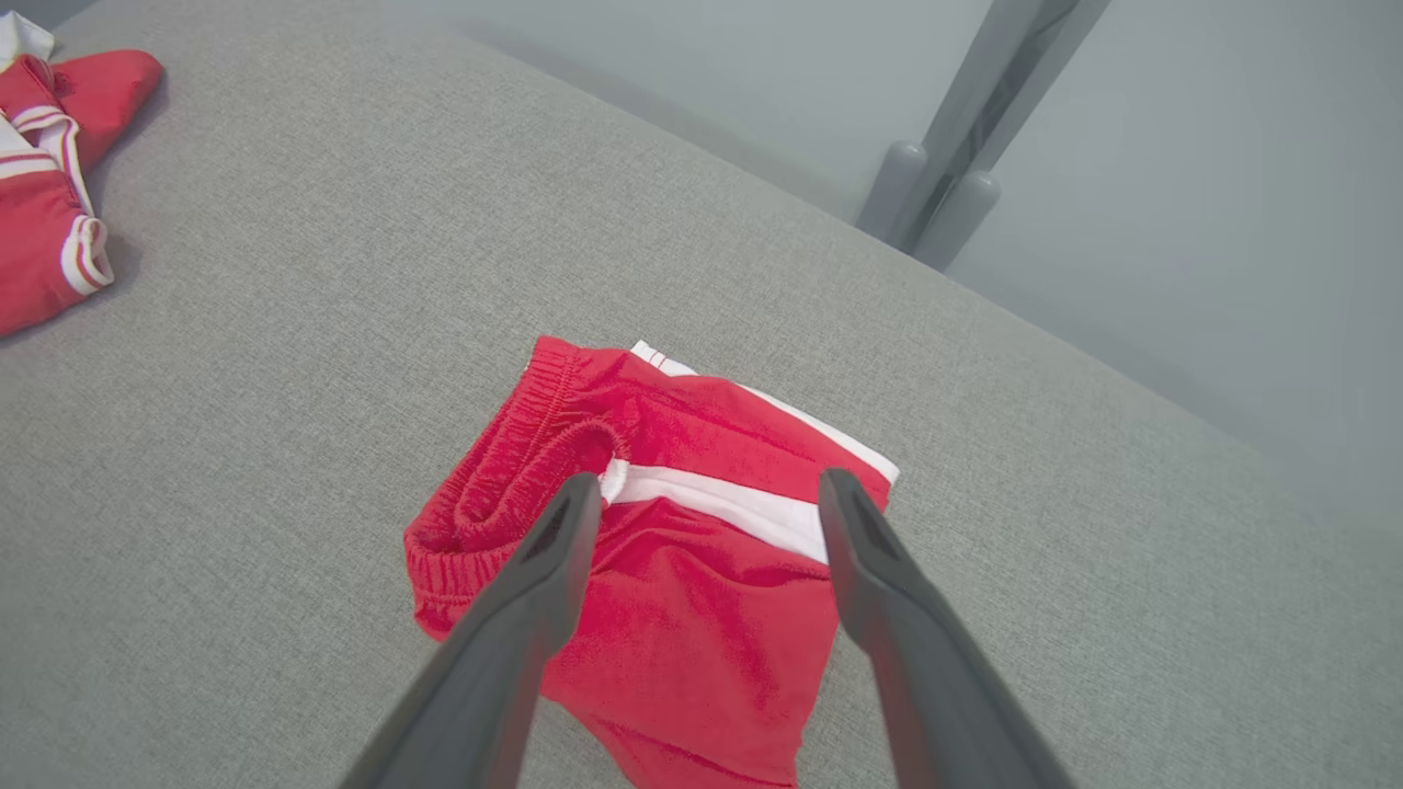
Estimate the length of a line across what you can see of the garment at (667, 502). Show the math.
True size ≈ 13.1 cm
Opposite edges: (576, 716), (720, 379)
Apparent size = √((720 − 576)² + (716 − 379)²) = 366 px
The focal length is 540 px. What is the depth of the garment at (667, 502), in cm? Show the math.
Depth = focal length × true size / apparent size = 540 × 13.1 / 366 = 19.3 cm
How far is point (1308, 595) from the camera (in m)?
0.26
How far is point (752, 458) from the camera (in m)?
0.21
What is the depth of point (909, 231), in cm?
57.0
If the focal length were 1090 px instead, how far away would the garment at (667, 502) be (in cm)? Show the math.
Depth = focal length × true size / apparent size = 1090 × 13.1 / 366 = 39.0 cm
